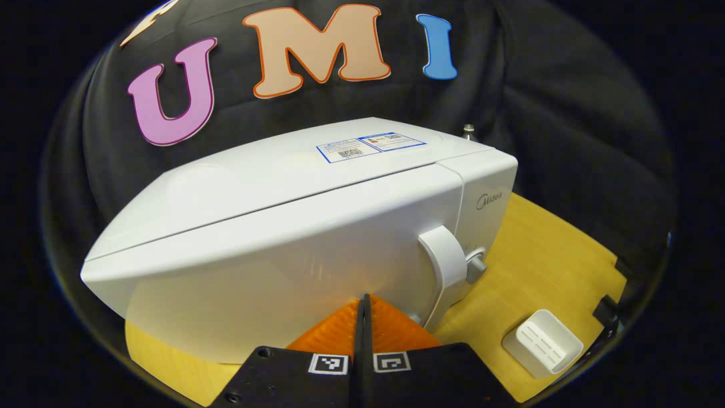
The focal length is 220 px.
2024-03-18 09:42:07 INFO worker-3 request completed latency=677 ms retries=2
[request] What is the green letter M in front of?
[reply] The M is orange, against black fabric.
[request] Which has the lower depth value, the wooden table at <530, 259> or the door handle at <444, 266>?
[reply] Closer: the door handle
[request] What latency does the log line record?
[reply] The recorded latency is 677 ms.
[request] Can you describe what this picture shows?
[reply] A fisheye view over a black gripper with orange fingers shows a white Midea appliance with a handle on a yellowish wooden surface, with colorful letters on dark fabric behind it.
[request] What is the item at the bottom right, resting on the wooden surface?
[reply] A small white ribbed block or tray
